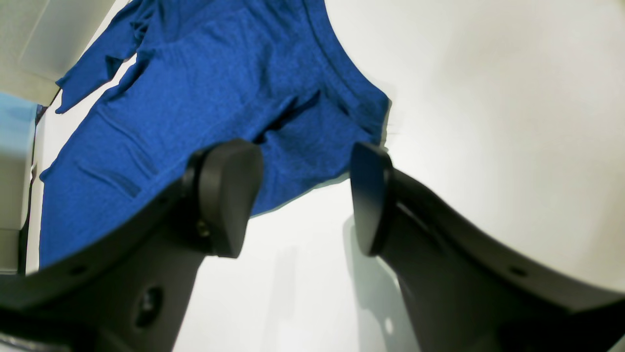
Operator: Where in the image can you see the cloth?
Robot: (205,87)
Operator: Looking at this photo, is the spot at pixel (369,86) or the spot at pixel (164,149) farther from where the picture was taken? Answer in a sentence.
Robot: Between the spot at pixel (164,149) and the spot at pixel (369,86), the one that lies farther from the camera is the spot at pixel (164,149).
Operator: ok so the spot at pixel (270,173) and the spot at pixel (147,38), which one is further away from the camera in this shot
Answer in a sentence.
Robot: Between the spot at pixel (270,173) and the spot at pixel (147,38), the object deeper in the scene is the spot at pixel (147,38).
